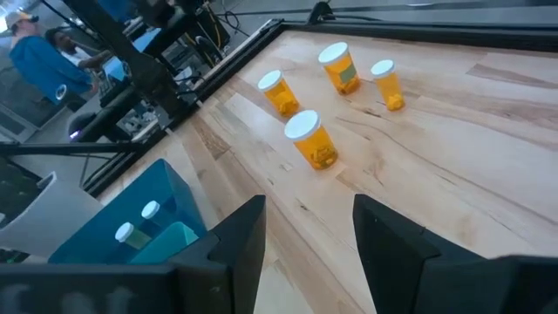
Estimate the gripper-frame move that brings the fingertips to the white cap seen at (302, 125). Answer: 1.3 centimeters right, 2.3 centimeters down, 23.1 centimeters forward.
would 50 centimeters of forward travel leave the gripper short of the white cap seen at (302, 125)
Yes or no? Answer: No.
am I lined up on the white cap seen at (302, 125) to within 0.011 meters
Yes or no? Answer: No.
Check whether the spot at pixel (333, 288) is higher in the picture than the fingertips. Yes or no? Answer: No.
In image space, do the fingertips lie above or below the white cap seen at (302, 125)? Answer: Below.
